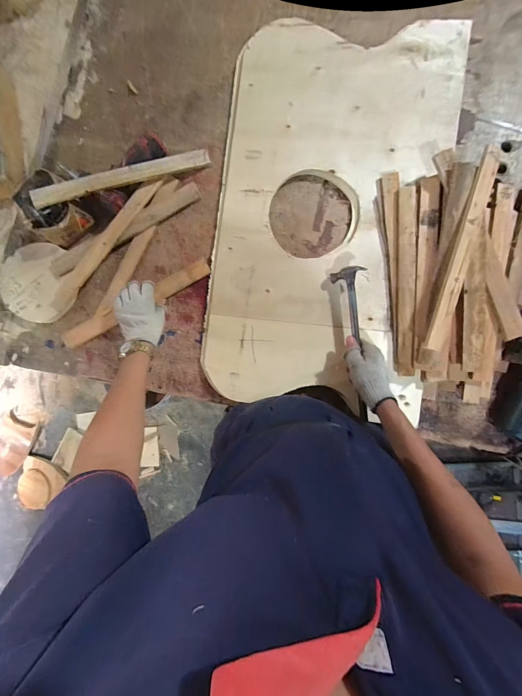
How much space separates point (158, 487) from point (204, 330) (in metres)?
1.071

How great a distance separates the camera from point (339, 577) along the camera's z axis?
22.1 cm

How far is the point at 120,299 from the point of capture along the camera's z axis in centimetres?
61.7

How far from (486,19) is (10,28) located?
1043mm

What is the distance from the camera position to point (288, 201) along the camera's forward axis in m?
0.645

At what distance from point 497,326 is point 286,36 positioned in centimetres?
71.6

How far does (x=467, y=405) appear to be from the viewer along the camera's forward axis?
0.595 m

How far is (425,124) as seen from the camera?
1.973 ft

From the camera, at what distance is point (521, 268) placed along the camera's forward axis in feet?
1.884

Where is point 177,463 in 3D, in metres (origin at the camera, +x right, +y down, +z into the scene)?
(-0.391, 0.545, 1.411)

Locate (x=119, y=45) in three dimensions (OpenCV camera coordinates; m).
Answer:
(-0.316, -0.676, 0.670)

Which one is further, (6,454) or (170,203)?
(6,454)

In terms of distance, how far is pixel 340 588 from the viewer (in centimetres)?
21.2

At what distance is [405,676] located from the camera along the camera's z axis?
0.162 metres

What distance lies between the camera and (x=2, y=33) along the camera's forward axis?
2.271ft

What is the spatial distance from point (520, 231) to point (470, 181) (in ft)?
0.516

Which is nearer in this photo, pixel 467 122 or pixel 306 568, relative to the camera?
pixel 306 568

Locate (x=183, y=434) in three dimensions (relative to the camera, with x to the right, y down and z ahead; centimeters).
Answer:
(-36.6, 40.5, 140.8)

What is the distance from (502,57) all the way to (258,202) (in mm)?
568

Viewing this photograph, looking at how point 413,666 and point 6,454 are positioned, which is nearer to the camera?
point 413,666

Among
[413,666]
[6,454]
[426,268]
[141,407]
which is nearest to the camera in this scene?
[413,666]

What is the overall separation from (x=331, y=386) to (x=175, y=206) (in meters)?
0.518

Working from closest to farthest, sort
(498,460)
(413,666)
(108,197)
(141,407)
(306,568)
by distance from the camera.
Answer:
(413,666) < (306,568) < (141,407) < (108,197) < (498,460)
